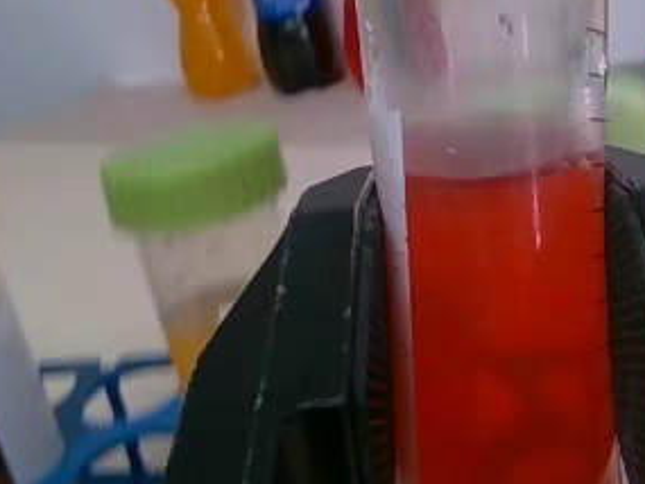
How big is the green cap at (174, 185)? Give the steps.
Actual size ≈ 3.4 cm
Endpoints: (110, 208), (278, 149)
Size in the image = sqrt((278 - 110)^2 + (208 - 149)^2) = 178 px
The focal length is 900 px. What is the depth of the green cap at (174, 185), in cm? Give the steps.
Depth = focal length * actual size / size in the image = 900 * 3.4 / 178 = 17.2 cm
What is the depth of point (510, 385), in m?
0.09
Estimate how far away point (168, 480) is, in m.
0.06
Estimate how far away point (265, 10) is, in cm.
75.7
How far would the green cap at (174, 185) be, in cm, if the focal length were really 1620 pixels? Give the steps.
Depth = focal length * actual size / size in the image = 1620 * 3.4 / 178 = 30.9 cm
